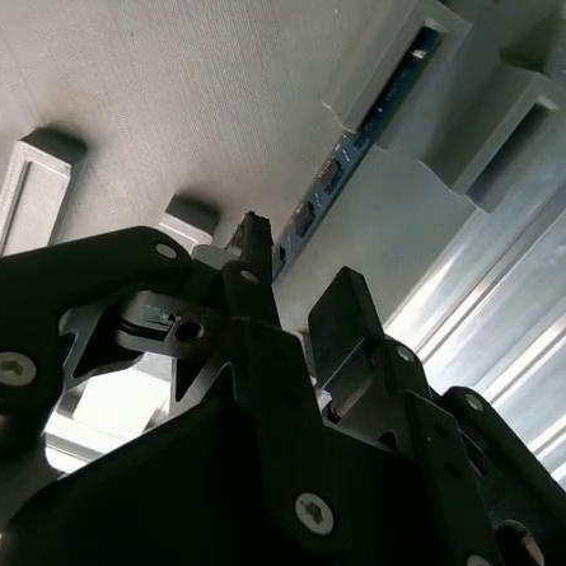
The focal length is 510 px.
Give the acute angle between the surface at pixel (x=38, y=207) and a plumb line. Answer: ~85 deg.
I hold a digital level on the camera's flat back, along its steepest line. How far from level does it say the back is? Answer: ~30 deg.
